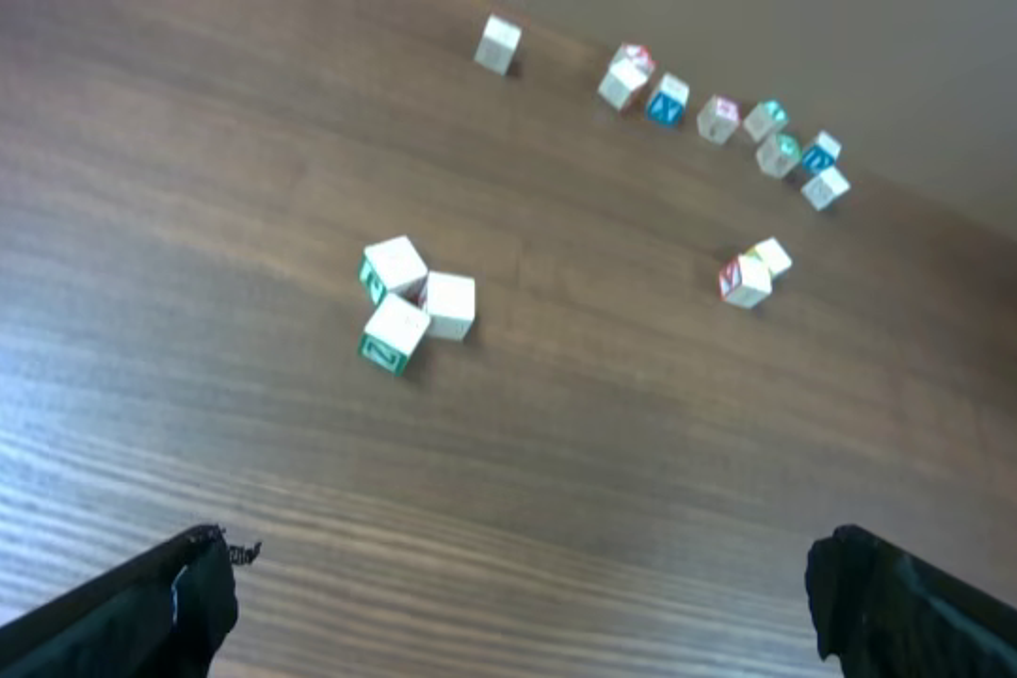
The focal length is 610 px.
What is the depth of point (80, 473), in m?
0.289
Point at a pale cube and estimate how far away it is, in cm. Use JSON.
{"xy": [500, 40], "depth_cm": 52.2}
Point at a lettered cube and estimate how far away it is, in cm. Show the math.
Location: (394, 330)
Edge pixels: (376, 362), (410, 303)
Size in the image = sqrt((410 - 376)**2 + (362 - 303)**2) = 68 px
Actual size ~ 4.0 cm
Depth = focal length * actual size / size in the image = 610 * 4.0 / 68 = 35.9 cm
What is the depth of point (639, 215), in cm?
53.1
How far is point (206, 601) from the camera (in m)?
0.088
